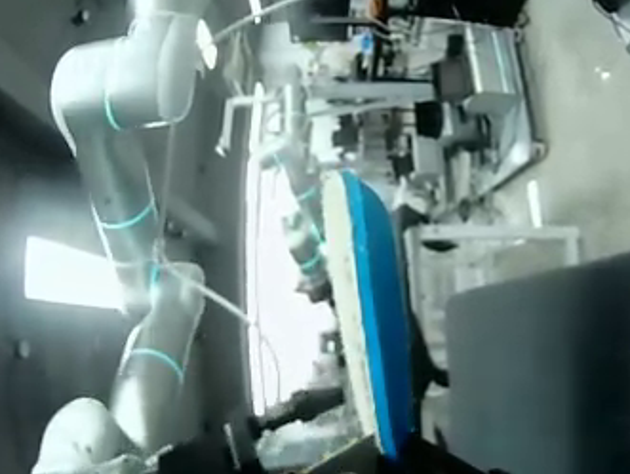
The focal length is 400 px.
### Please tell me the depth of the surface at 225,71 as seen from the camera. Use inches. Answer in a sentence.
The surface at 225,71 lies at roughly 204.7 in from the camera.

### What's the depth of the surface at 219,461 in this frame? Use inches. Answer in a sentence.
From the viewpoint of this photo, the surface at 219,461 is 10.7 in away.

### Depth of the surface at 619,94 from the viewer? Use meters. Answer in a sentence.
The surface at 619,94 has a depth from the camera of 1.011 m.

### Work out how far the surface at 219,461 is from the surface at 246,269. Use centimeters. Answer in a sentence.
The segment joining the surface at 219,461 and the surface at 246,269 has a length of 499.7 cm.

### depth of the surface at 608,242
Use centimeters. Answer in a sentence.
The range from the camera to the surface at 608,242 is 113.5 cm.

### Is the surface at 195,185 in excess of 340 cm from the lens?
Yes.

